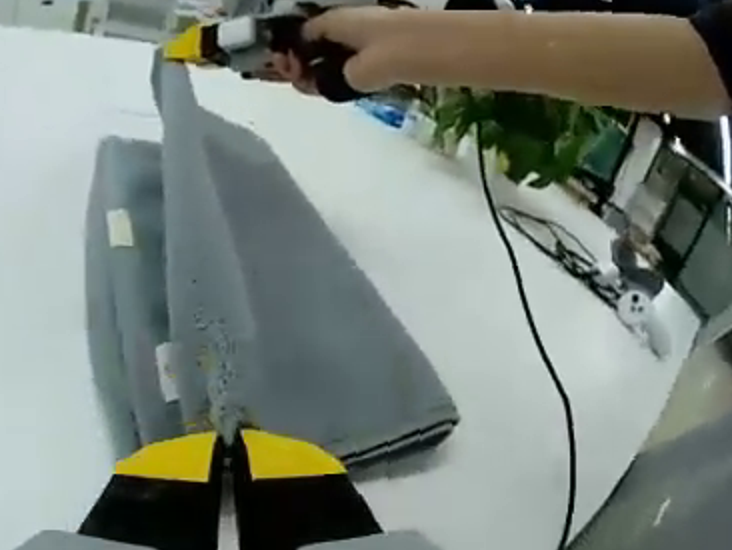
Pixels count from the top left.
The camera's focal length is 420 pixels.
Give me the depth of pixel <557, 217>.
Roughly 107 cm from the viewpoint.
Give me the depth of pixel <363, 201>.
Roughly 49 cm from the viewpoint.
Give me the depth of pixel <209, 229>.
Roughly 17 cm from the viewpoint.
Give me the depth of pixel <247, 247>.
Roughly 28 cm from the viewpoint.
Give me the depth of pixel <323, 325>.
Roughly 24 cm from the viewpoint.
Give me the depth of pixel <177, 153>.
Roughly 21 cm from the viewpoint.
